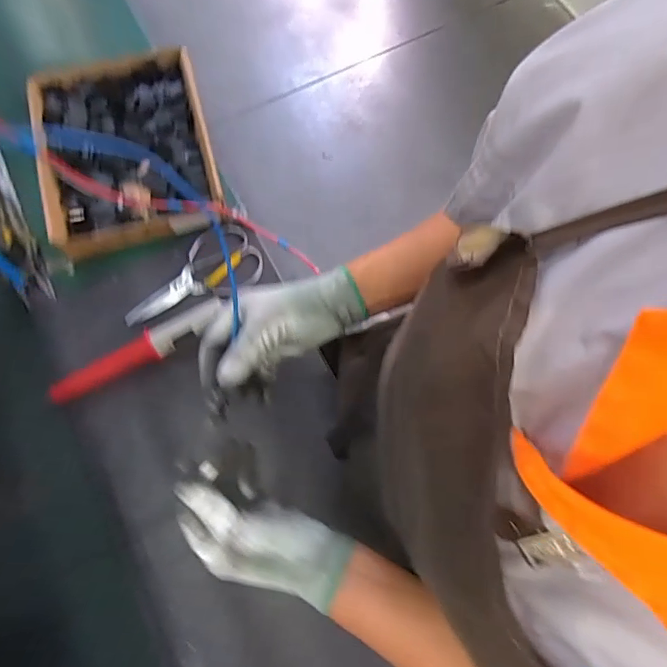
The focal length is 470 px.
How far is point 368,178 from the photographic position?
72.98 inches

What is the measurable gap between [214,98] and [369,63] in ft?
2.195

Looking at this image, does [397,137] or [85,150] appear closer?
[85,150]

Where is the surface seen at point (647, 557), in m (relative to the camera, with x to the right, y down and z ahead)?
(0.098, 0.070, 0.146)

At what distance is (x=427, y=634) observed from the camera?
36.3 cm

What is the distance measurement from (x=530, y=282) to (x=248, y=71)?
2202mm

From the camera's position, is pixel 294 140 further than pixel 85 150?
Yes

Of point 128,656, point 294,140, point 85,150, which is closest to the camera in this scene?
point 128,656

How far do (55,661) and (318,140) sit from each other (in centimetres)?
162.5

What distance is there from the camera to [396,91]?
1805 millimetres

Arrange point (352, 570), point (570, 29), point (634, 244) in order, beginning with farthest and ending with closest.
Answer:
1. point (352, 570)
2. point (570, 29)
3. point (634, 244)

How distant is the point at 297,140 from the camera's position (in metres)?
1.704

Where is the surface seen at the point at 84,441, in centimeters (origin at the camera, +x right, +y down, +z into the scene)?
(-32.8, 14.3, 62.0)

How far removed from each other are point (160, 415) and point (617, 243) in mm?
584

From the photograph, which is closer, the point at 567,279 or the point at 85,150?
the point at 567,279

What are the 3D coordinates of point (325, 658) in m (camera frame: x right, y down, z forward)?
(-0.010, 0.408, 0.591)

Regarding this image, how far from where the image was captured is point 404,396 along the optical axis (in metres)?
0.268

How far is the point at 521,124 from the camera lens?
213 mm

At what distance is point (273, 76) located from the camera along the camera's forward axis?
81.83 inches

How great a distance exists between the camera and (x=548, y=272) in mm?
199

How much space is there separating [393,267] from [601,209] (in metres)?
0.243

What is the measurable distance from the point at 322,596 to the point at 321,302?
23.9cm

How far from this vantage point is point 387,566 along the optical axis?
396 mm
